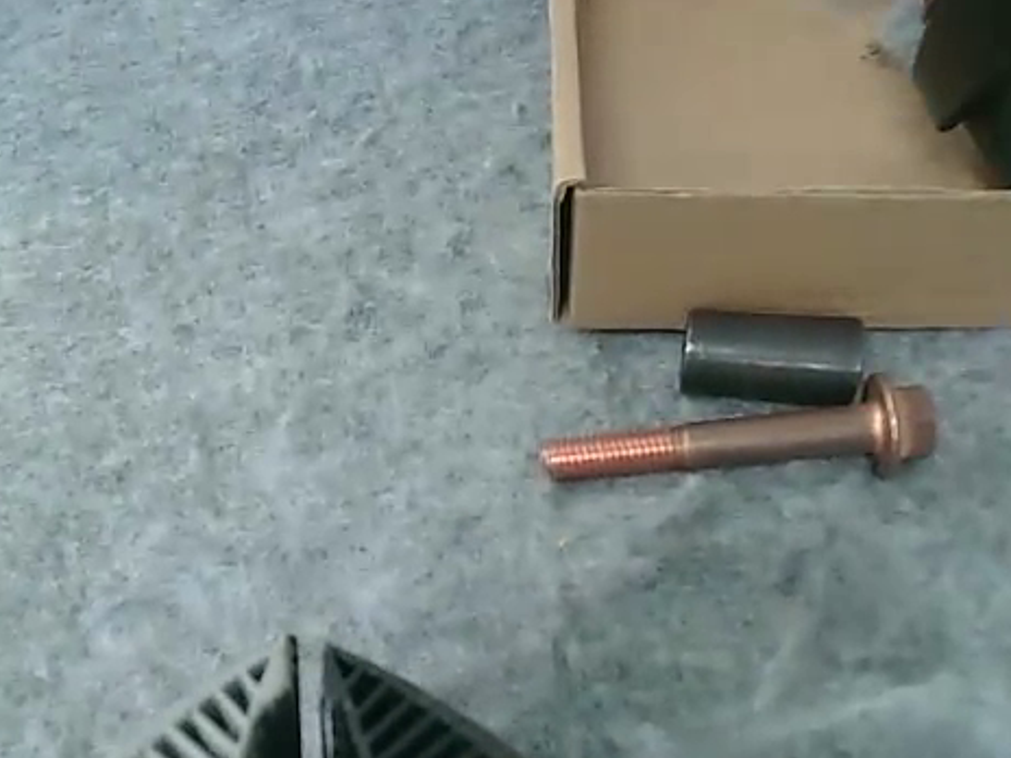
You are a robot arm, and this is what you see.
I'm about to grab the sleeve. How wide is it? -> around 1.8 centimeters
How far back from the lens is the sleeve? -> around 20.5 centimeters
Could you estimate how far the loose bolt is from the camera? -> around 20.1 centimeters
